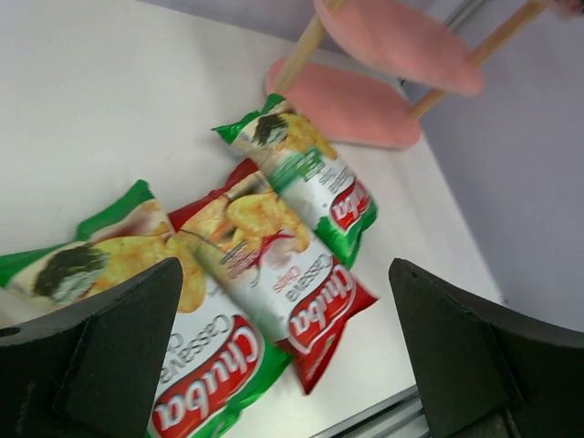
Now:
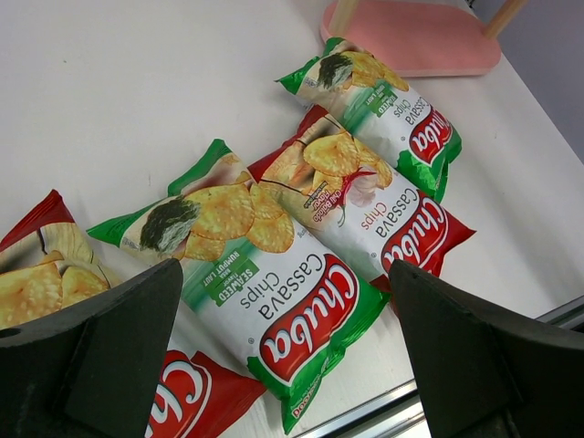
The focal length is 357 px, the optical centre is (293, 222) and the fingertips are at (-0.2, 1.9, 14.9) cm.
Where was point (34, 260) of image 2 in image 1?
out of view
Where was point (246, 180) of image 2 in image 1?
[165, 232]
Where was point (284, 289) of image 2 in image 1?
[186, 352]
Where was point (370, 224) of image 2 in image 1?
[282, 288]
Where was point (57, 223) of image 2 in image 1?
out of view
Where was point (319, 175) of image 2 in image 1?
[240, 233]
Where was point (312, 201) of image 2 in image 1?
[229, 258]
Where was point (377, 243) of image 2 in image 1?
[286, 306]
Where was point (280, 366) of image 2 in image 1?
[170, 433]
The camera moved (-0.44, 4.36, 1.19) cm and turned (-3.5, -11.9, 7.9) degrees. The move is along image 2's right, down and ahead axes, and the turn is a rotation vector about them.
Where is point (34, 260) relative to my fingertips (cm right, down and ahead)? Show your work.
Same point in image 1: out of view, so can't triangulate
Depth ≈ 28.4 cm
Right of the camera ≈ -20.9 cm
Down from the camera ≈ 3.1 cm
From the fingertips = (right, down, depth) − fingertips = (-20.9, 3.1, 28.4) − (-0.2, 1.9, 14.9) = (-20.7, 1.2, 13.5) cm
Would the fingertips close on that exact spot? no
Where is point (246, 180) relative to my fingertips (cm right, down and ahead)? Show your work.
Same point in image 1: (165, 232)
Lens distortion: small
Corrected for the turn = (165, 232) rotated by (3.5, 11.9, -7.9) degrees = (245, 222)
Shift in y = 222 − 180 = 42 px
Pixels from centre = 222 − 222 = 0 px
Depth = (focal length × move down − pixels from centre × move ahead) / shift = (357 × 4.36 − 0 × 1.19) / 42 = (1556.52 − 0) / 42 = 1556.52 / 42 = 37.1 cm
Right of the camera = (x − centre x) × depth / focal length = (246 − 293) × 37.1 / 357 = -4.9 cm
Down from the camera = (y − centre y) × depth / focal length = (180 − 222) × 37.1 / 357 = -4.4 cm
From the fingertips = (right, down, depth) − fingertips = (-4.9, -4.4, 37.1) − (-0.2, 1.9, 14.9) = (-4.7, -6.3, 22.2) cm
Would the fingertips close on that exact spot? no
